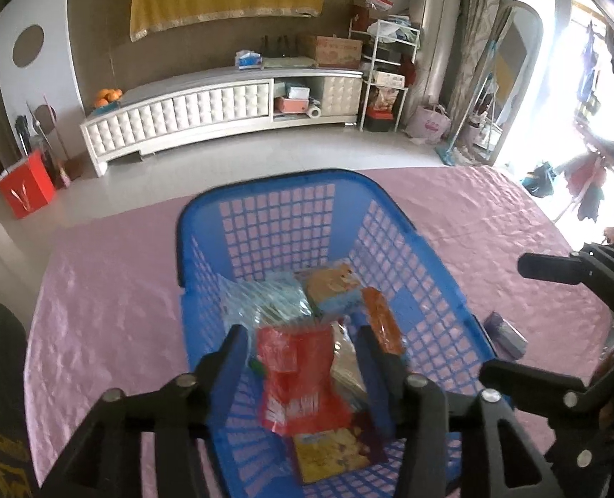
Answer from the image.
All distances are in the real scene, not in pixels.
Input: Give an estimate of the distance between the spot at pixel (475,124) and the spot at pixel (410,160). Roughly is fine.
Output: ~1.0 m
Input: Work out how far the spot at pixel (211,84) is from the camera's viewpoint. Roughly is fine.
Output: 1.1 m or so.
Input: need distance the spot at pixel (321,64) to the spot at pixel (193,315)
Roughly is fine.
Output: Somewhere around 1.6 m.
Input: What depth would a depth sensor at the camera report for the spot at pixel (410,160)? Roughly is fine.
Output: Somewhere near 1.4 m.
